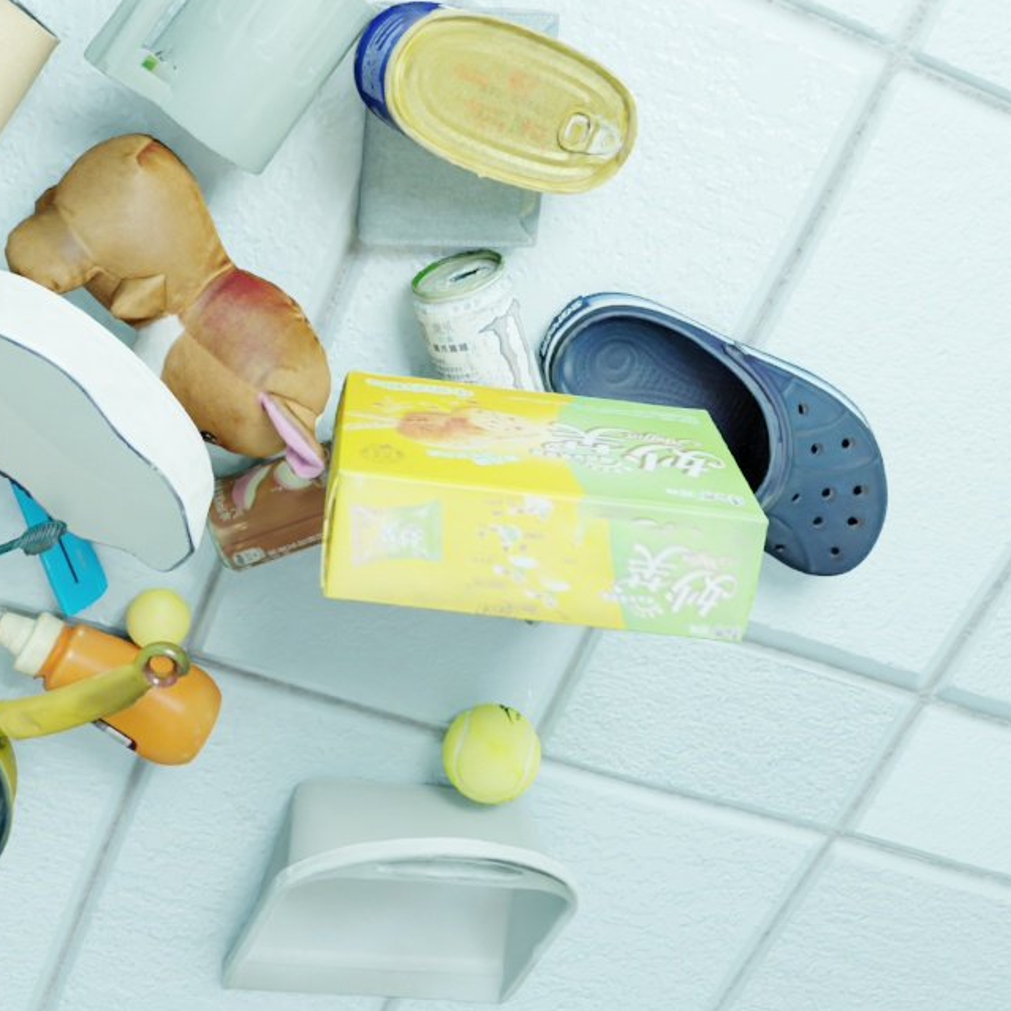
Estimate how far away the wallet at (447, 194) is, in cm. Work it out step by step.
Endpoints: (492, 10), (490, 249)
True span ≈ 13.0 cm
Apparent span = √((492 - 490)² + (249 - 10)²) = 239 px
Focal length ≈ 1450 px
Depth = focal length × true span / apparent span = 1450 × 13.0 / 239 = 78.9 cm
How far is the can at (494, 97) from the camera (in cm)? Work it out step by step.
Endpoints: (358, 41), (630, 154)
True span ≈ 14.9 cm
Apparent span = √((630 - 358)² + (154 - 41)²) = 295 px
Depth = focal length × true span / apparent span = 1450 × 14.9 / 295 = 73.2 cm
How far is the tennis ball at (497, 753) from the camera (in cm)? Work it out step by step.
Endpoints: (491, 702), (491, 805)
True span ≈ 6.8 cm
Apparent span = 805 - 702 = 103 px
Depth = focal length × true span / apparent span = 1450 × 6.8 / 103 = 95.7 cm
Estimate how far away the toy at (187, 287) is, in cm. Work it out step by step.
Endpoints: (35, 206), (327, 461)
True span ≈ 20.5 cm
Apparent span = √((327 - 35)² + (461 - 206)²) = 388 px
Depth = focal length × true span / apparent span = 1450 × 20.5 / 388 = 76.6 cm
